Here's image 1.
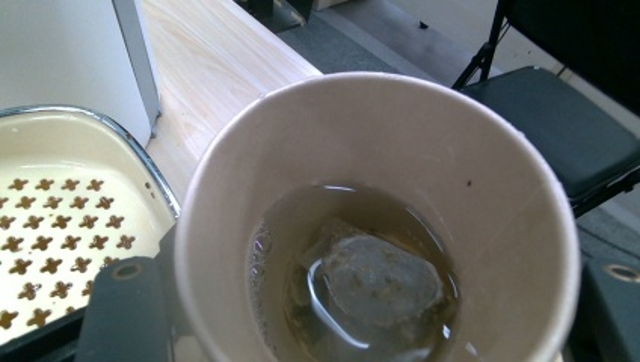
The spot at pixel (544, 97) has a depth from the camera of 35.8 inches.
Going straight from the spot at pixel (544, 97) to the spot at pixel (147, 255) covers 42.2 inches.
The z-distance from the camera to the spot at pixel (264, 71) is 15.7 inches.
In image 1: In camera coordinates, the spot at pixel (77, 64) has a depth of 8.0 inches.
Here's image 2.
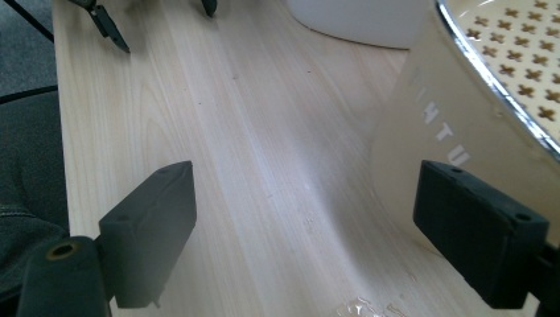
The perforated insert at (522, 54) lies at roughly 5.4 inches from the camera.
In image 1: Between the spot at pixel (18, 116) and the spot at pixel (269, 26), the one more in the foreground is the spot at pixel (18, 116).
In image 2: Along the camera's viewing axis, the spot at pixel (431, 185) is 3.6 inches out.
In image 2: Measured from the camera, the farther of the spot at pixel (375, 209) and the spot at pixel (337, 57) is the spot at pixel (337, 57).
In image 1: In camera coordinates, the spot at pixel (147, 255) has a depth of 5.8 inches.
